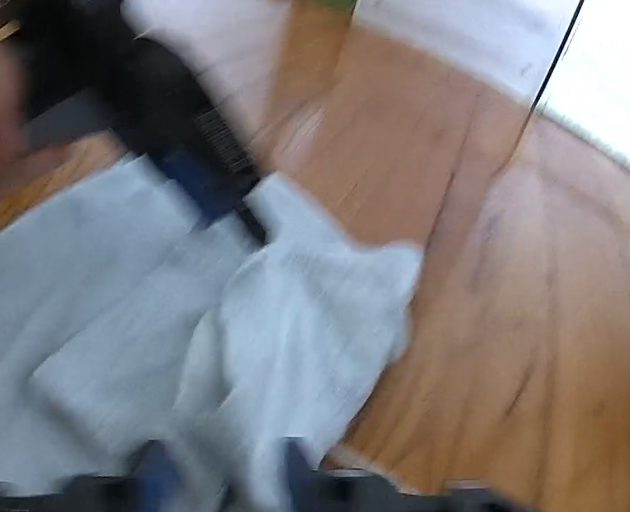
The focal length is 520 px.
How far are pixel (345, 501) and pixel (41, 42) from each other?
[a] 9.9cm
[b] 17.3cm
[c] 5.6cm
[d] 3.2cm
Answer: [b]
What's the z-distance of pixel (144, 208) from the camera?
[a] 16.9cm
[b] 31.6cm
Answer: [b]
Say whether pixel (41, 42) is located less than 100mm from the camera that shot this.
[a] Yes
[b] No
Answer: [b]
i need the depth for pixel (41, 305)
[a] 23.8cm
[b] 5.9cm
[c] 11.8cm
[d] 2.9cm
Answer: [a]
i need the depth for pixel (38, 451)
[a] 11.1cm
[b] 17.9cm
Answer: [b]
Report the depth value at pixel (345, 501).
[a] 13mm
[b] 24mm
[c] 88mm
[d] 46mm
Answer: [c]
